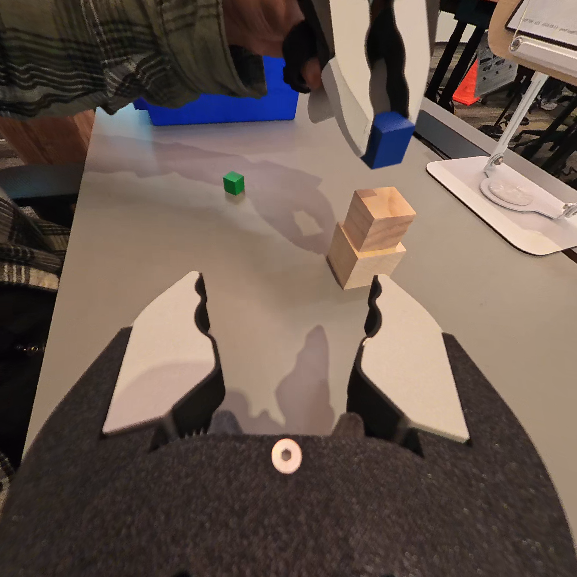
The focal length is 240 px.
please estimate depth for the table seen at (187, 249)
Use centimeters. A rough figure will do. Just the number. 27
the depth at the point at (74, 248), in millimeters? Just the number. 259
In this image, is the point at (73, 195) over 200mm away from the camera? Yes.
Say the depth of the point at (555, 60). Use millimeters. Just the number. 264
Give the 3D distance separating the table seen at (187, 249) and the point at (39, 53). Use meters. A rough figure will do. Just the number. 0.21
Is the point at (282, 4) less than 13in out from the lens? Yes.
